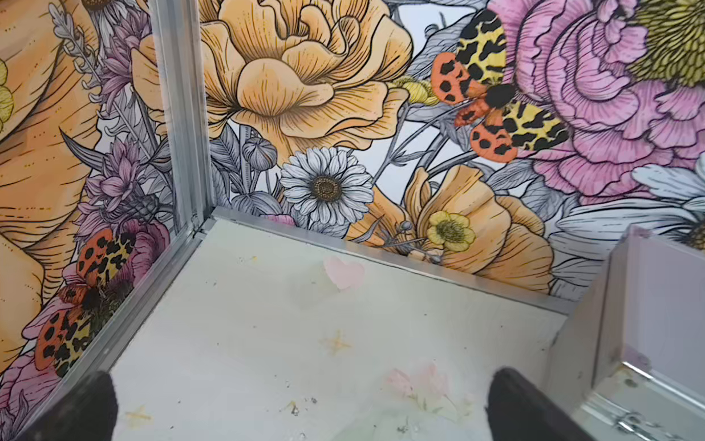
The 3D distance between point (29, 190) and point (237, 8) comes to 26.9 centimeters.
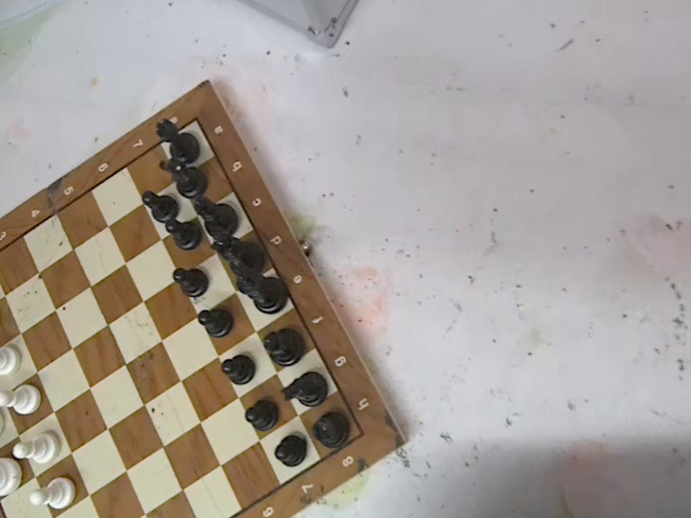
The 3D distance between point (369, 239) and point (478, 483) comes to 14.4 centimeters.
